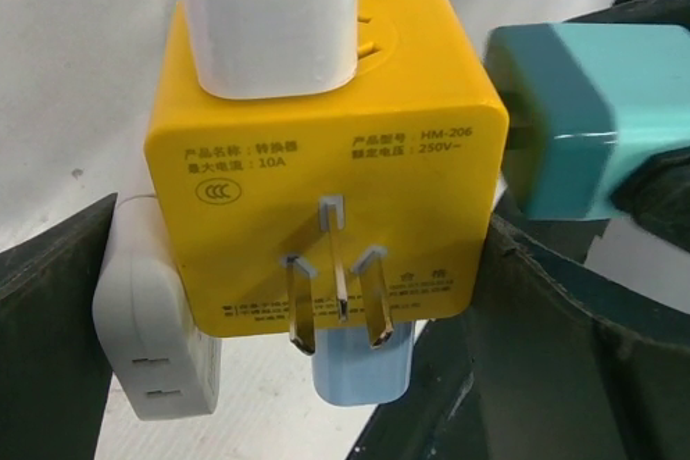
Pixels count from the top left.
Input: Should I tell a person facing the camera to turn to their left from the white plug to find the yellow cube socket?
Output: yes
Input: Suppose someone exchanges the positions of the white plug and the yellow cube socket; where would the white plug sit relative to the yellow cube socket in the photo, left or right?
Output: right
